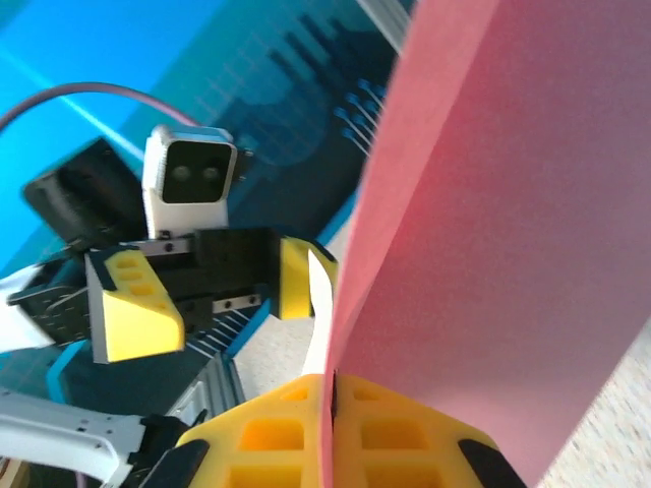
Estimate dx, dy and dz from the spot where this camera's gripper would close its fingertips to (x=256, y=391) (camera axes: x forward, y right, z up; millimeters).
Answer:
(551, -115, -199)

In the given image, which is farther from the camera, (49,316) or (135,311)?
(49,316)

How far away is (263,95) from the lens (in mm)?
735

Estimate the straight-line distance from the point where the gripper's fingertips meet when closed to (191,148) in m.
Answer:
0.178

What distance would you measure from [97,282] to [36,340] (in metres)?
0.200

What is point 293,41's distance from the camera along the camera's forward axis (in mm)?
726

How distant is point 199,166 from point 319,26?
620 millimetres

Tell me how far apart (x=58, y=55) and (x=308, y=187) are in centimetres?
46.5

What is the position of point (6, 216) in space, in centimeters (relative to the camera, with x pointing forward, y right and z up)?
(62.7, -51.0, 5.1)

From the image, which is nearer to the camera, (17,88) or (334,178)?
(17,88)

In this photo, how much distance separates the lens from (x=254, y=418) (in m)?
0.070

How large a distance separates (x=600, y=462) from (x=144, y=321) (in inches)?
12.49

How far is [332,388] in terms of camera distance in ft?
0.264

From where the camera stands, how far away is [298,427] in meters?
0.070

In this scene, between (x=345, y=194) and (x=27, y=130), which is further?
(x=345, y=194)

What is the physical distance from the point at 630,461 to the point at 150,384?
0.796m

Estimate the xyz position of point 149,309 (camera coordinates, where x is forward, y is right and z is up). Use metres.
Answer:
(0.173, -0.077, -0.027)

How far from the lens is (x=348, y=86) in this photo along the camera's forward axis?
0.783 meters

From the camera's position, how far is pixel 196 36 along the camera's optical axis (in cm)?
67.0

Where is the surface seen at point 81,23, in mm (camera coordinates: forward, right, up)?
(611, -380, 348)

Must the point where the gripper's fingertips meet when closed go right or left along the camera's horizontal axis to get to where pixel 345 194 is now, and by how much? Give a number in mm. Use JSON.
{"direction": "right", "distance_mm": 37}

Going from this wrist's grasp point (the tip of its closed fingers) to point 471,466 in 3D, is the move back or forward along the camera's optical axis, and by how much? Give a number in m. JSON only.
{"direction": "back", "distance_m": 0.037}

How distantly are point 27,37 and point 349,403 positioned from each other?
77.3 centimetres

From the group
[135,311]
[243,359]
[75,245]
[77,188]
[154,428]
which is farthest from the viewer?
[243,359]

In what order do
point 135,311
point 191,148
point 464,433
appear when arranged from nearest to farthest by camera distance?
1. point 464,433
2. point 135,311
3. point 191,148

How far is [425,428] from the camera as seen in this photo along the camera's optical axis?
67 millimetres

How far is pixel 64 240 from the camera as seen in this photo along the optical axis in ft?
0.964
